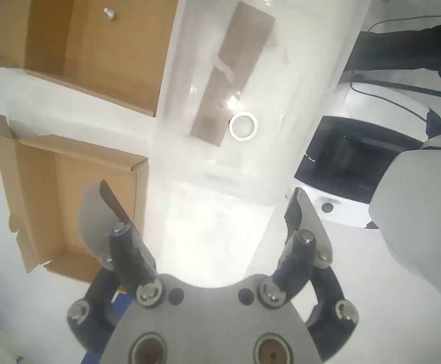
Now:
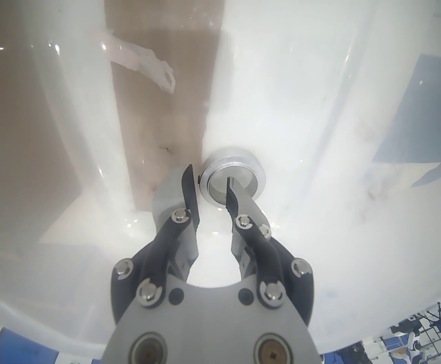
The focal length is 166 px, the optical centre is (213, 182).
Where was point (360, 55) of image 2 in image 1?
[301, 88]
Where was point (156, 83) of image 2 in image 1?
[226, 78]
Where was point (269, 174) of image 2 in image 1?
[260, 132]
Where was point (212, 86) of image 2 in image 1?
[246, 85]
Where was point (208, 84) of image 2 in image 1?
[245, 84]
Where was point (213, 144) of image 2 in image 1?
[240, 109]
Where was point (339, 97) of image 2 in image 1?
[292, 102]
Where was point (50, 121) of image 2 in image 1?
[178, 78]
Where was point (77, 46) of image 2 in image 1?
[204, 56]
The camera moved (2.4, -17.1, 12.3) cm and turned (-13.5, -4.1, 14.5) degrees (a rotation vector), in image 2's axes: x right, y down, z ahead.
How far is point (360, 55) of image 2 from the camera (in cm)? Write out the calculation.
Match in image 1: (301, 88)
Lens distortion: too large to triangulate
Estimated depth ~ 9.0 cm
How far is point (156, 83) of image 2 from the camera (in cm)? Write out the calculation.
Match in image 1: (226, 78)
Lens distortion: small
With the camera's turn undone = (226, 78) rotated by (13.5, 4.1, -14.5) degrees = (204, 11)
Parallax in y = 11 - 83 = -72 px
Pixels from centre = 11 - 182 = -171 px
Depth = (focal length * move down - pixels from centre * move ahead) / parallax = (166 * (-17.1) - (-171) * 12.3) / (-72) = (-2838.6 - (-2103.3)) / (-72) = -735.3 / (-72) = 10.2 cm
